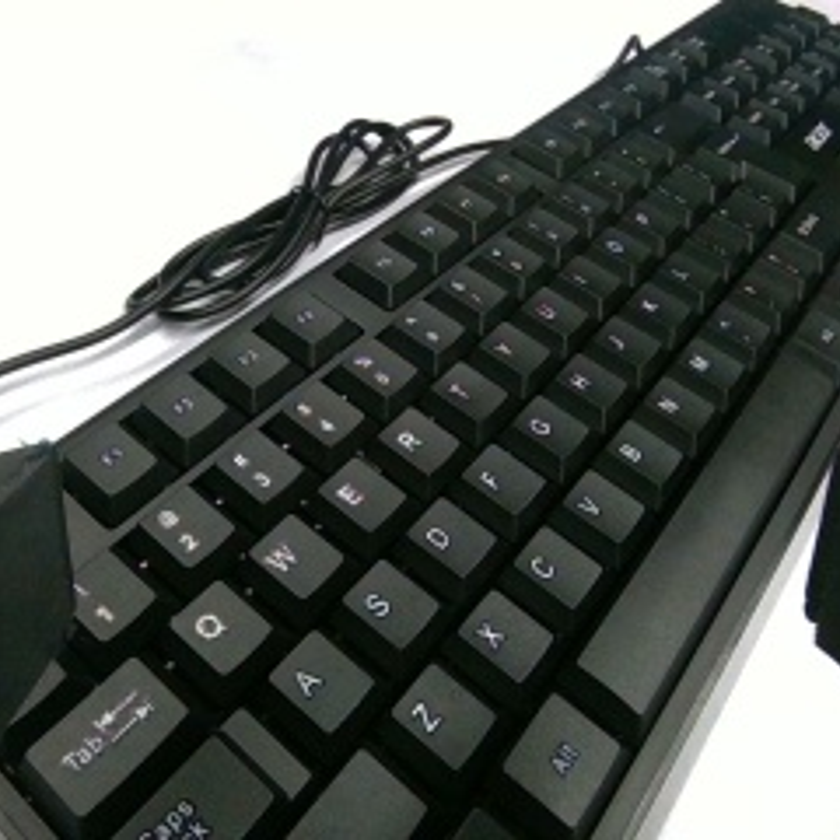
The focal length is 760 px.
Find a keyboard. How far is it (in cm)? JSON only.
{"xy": [435, 505], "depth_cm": 15.3}
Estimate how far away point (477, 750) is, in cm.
12.6
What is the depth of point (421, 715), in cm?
12.8
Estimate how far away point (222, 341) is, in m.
0.178
